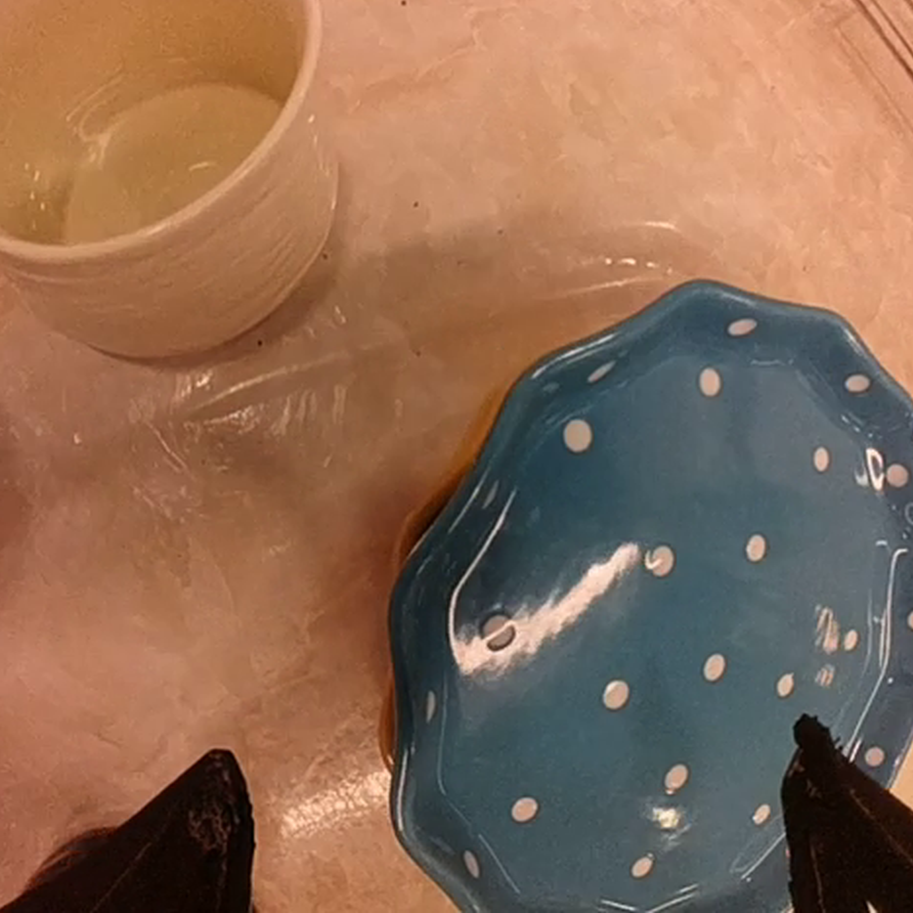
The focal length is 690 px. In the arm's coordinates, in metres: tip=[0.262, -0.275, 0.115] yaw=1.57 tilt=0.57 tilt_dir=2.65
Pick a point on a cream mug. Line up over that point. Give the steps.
Cream mug: pixel (120, 139)
Spot straight below the gripper: (447, 692)
Gap right in the picture: about -0.091 m
Gap up in the picture: about 0.150 m
Picture right, in the arm's axes = (cos(yaw), sin(yaw)) = (cos(1.57), sin(1.57)) = (0.001, 1.000)
Picture up, in the arm's axes = (-sin(yaw), cos(yaw)) = (-1.000, 0.001)
Move = gap right * picture right + gap up * picture up = -0.091 * (0.001, 1.000) + 0.150 * (-1.000, 0.001) = (-0.150, -0.091) m
New position = tip + move = (0.262, -0.275) + (-0.150, -0.091) = (0.112, -0.366) m
Length of the move = sqrt((-0.150)^2 + (-0.091)^2) = 0.175 m
Already lined up (within 0.02 m)? 0.175 >= 0.02, so no
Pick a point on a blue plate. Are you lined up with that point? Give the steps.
Blue plate: pixel (685, 556)
Spot straight below the gripper: (447, 692)
Gap right in the picture: about 0.064 m
Gap up in the picture: about 0.024 m
Picture right, in the arm's axes = (cos(yaw), sin(yaw)) = (cos(1.57), sin(1.57)) = (0.001, 1.000)
Picture up, in the arm's axes = (-sin(yaw), cos(yaw)) = (-1.000, 0.001)
Move = gap right * picture right + gap up * picture up = 0.064 * (0.001, 1.000) + 0.024 * (-1.000, 0.001) = (-0.024, 0.064) m
New position = tip + move = (0.262, -0.275) + (-0.024, 0.064) = (0.238, -0.211) m
Length of the move = sqrt((-0.024)^2 + 0.064^2) = 0.068 m
Lined up (within 0.02 m)? 0.068 >= 0.02, so no
